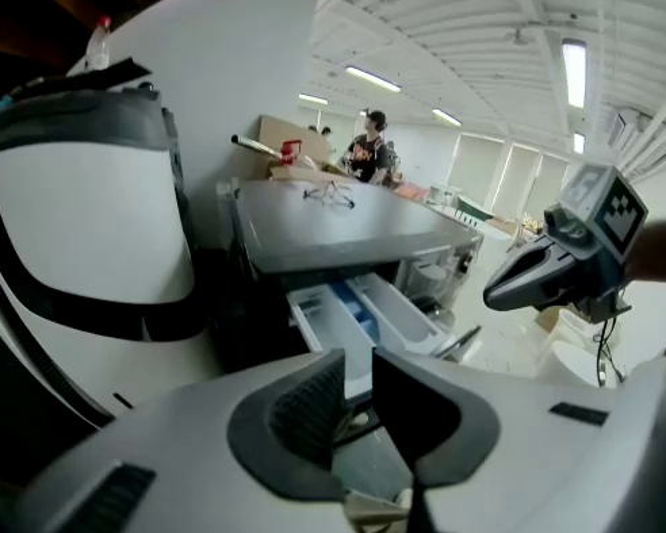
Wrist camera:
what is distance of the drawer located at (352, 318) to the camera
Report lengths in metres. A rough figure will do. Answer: 0.25 metres.
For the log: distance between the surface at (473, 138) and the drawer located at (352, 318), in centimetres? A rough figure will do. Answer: 714 centimetres.
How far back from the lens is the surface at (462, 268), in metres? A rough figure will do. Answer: 0.46 metres.
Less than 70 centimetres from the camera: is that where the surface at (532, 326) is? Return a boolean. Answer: False
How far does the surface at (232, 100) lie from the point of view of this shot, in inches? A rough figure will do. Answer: 43 inches.
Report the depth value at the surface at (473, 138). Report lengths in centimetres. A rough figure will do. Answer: 457 centimetres.
